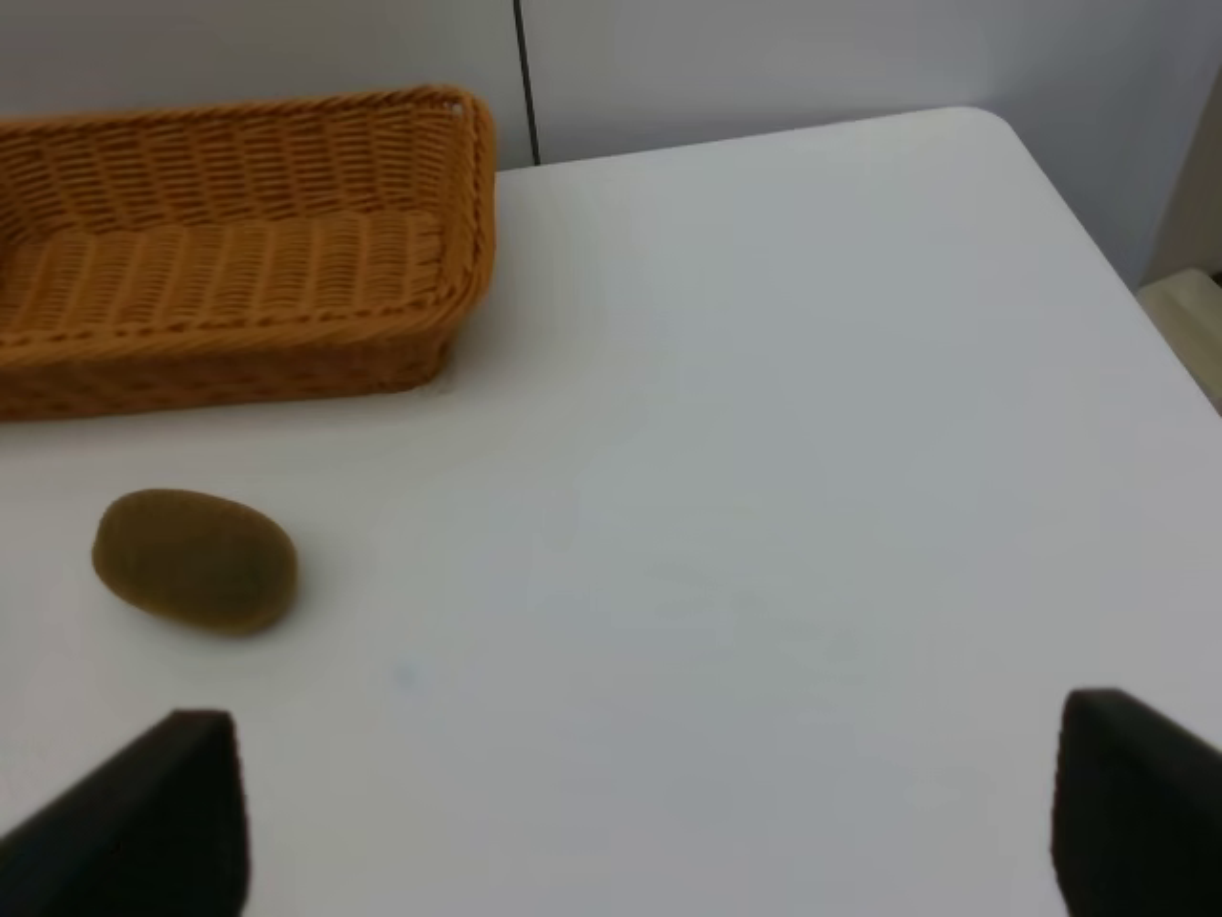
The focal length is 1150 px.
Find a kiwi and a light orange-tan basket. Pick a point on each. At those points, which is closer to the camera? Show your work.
Kiwi: pixel (205, 562), depth ≈ 43.0 cm
Light orange-tan basket: pixel (256, 249), depth ≈ 62.9 cm
Comparison: 43.0 < 62.9
Closer: kiwi
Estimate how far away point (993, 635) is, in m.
0.432
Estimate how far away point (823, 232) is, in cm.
61.6
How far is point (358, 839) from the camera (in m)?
0.394
